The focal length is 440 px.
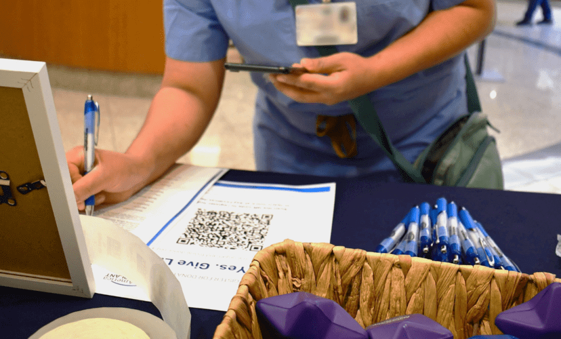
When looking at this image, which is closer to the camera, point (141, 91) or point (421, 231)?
point (421, 231)

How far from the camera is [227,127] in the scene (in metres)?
2.55

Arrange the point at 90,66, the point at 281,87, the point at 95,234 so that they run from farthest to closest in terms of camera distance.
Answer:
the point at 90,66
the point at 281,87
the point at 95,234

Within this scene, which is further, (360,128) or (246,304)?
(360,128)

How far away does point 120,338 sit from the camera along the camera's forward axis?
348 millimetres

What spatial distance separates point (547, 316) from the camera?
1.03 ft

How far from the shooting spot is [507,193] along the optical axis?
0.67 m

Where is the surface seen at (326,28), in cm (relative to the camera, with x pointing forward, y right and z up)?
(76, 8, 24)

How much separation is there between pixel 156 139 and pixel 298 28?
0.31 m

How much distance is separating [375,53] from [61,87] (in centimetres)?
292

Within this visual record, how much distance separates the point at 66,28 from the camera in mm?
2912

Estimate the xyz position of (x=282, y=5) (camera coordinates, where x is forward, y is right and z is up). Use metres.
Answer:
(0.76, 0.00, 0.28)

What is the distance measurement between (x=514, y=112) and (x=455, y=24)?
2.24 meters

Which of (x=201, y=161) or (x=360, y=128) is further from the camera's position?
(x=201, y=161)

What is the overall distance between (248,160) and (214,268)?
1.71 m

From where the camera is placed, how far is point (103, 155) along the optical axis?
623 millimetres

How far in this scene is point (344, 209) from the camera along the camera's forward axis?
64cm

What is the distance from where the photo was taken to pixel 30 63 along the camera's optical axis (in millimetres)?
330

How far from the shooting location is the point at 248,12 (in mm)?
760

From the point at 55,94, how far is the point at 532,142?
2.98 metres

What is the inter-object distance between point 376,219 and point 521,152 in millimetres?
1979

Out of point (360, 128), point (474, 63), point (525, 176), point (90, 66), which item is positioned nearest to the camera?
point (360, 128)

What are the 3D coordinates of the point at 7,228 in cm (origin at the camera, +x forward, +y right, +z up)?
(42, -26, -6)
